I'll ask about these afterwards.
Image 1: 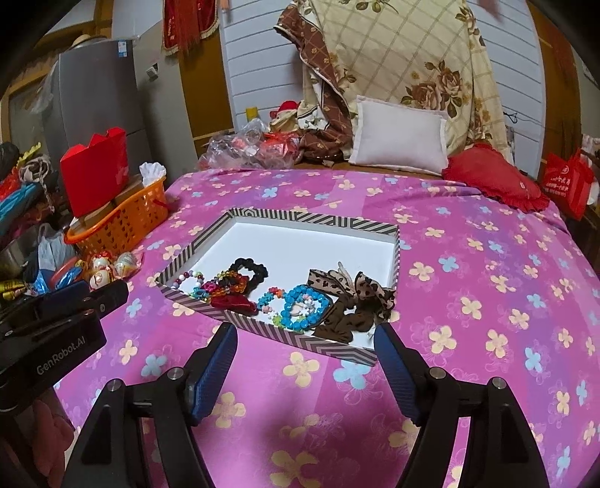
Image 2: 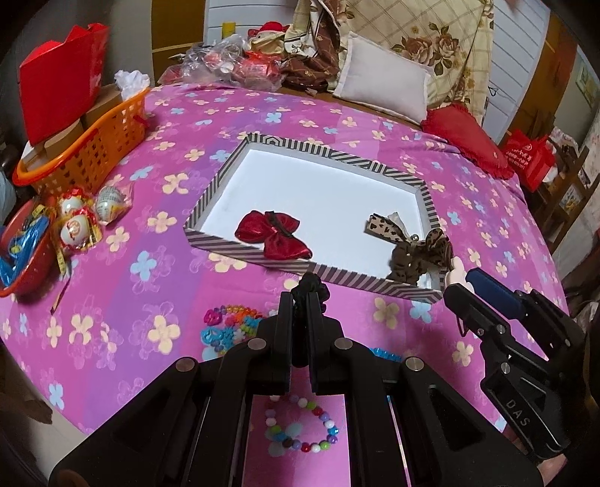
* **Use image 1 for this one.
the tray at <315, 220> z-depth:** 39.4 centimeters
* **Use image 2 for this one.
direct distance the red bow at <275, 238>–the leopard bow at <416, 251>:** 19.2 centimeters
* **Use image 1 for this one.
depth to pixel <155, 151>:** 132.7 centimeters
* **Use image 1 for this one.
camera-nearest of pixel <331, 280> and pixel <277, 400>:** pixel <277, 400>
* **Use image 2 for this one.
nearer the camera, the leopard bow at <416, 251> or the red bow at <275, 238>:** the red bow
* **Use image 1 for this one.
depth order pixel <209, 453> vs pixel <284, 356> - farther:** pixel <284, 356>
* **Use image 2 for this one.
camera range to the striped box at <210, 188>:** 27.8 centimeters
